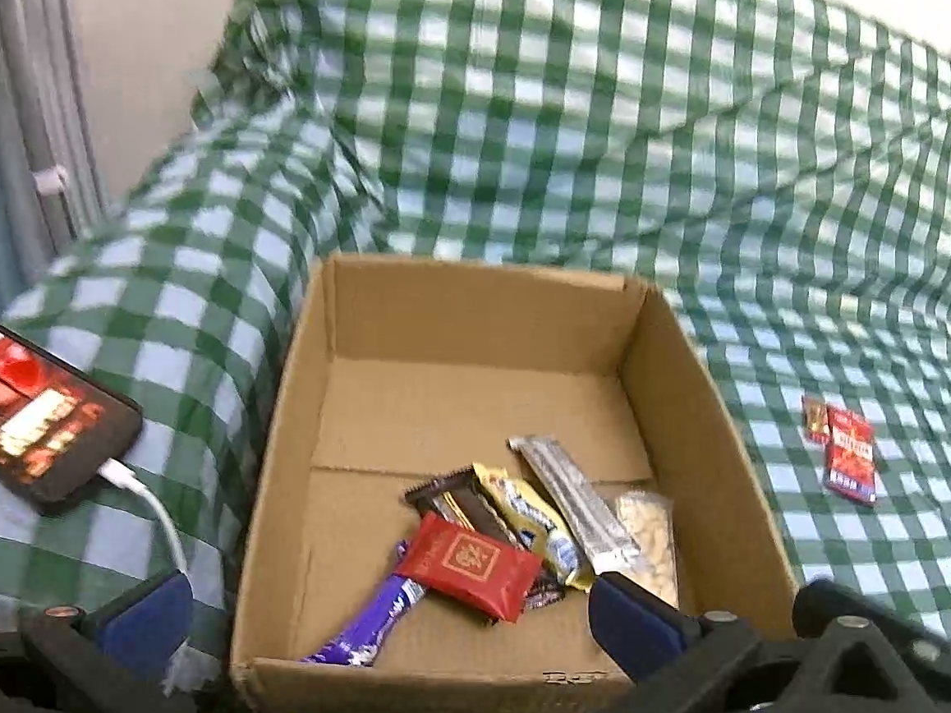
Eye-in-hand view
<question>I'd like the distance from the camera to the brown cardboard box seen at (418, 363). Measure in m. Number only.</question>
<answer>0.532</answer>
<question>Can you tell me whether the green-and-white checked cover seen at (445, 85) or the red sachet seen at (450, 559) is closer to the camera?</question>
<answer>red sachet</answer>
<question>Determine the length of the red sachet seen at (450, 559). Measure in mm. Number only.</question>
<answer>76</answer>
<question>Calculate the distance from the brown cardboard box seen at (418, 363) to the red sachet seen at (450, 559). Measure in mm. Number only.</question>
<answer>221</answer>
